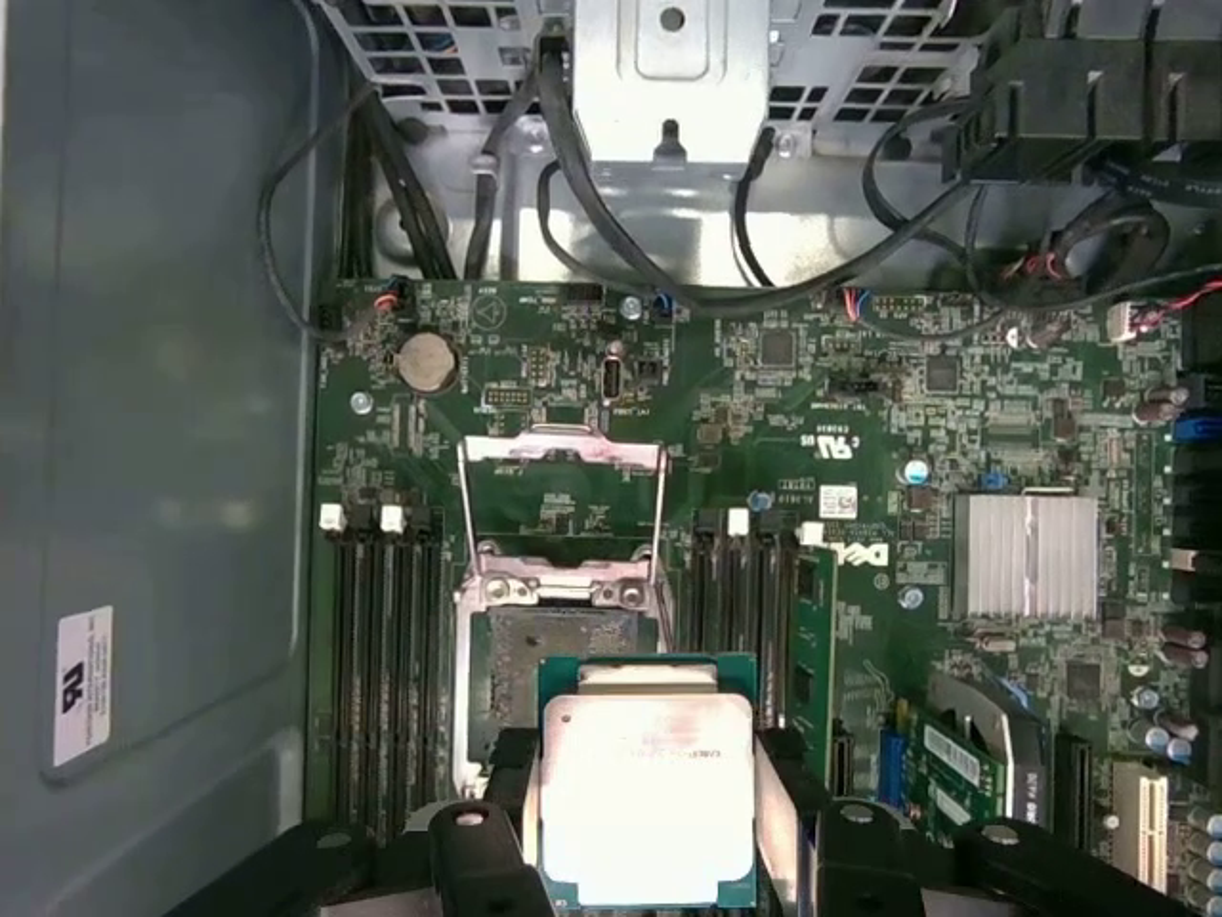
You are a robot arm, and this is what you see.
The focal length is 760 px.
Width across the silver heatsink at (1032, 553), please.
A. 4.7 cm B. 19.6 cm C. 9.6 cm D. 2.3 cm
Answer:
A
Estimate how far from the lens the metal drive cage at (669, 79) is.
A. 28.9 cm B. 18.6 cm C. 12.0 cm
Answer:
B
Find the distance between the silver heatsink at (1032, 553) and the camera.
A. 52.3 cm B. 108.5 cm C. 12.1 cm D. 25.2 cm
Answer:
D
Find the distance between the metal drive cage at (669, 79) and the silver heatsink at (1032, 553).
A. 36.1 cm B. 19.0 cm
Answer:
B
